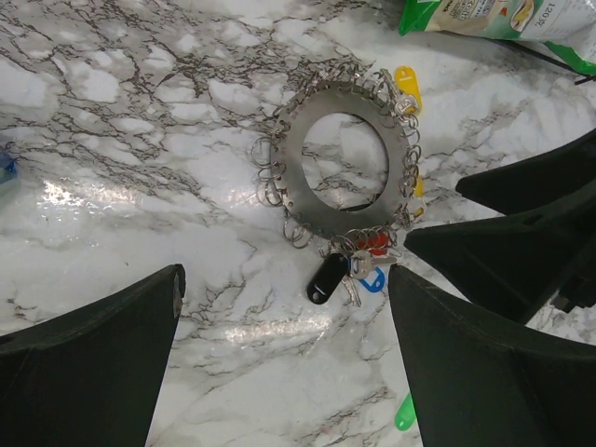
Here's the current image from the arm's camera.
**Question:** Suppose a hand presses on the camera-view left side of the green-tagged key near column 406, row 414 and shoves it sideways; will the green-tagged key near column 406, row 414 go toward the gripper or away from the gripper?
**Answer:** away from the gripper

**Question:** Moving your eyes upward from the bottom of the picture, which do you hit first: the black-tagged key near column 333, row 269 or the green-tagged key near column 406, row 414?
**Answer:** the green-tagged key

